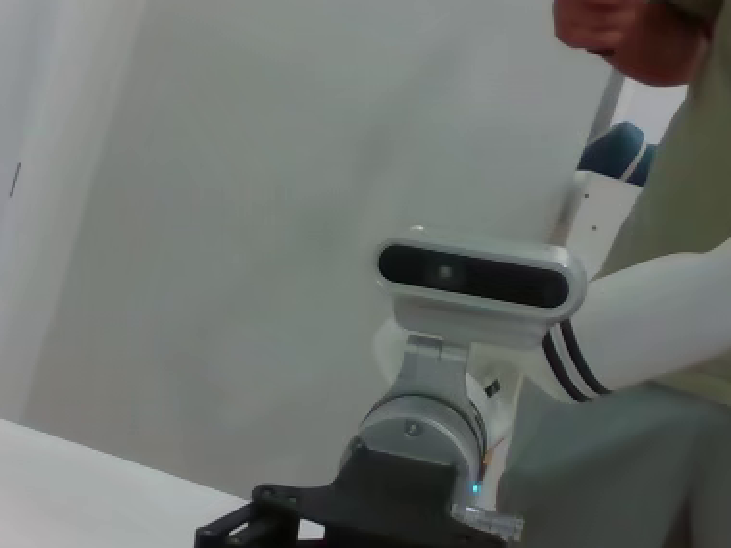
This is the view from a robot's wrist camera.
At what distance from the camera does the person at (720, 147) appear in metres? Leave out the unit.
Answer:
0.93
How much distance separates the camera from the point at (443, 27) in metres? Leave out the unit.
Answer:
1.64
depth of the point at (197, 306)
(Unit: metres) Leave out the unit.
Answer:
1.64
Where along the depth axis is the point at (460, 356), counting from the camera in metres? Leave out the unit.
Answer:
0.56
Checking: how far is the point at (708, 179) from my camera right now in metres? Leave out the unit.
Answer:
0.93
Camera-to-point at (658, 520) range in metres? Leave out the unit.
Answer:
0.92
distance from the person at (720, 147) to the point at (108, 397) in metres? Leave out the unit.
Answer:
0.99
